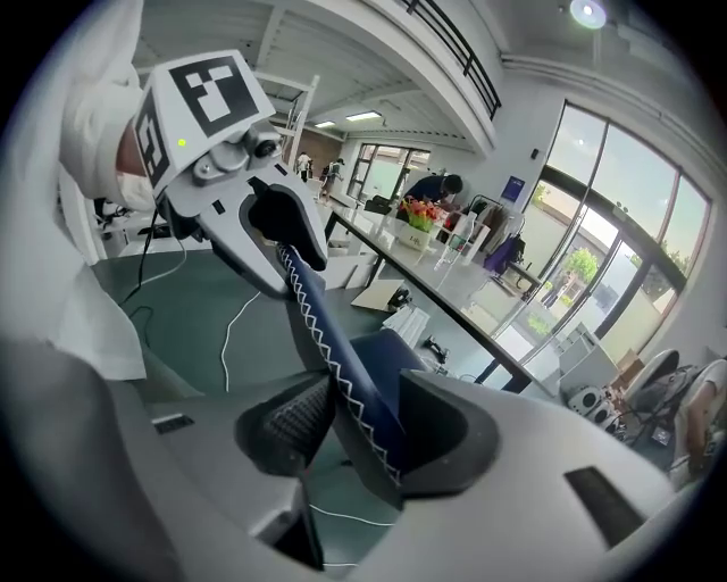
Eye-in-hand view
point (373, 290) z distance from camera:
1.59m
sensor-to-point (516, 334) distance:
0.39m
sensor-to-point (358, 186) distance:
5.82m
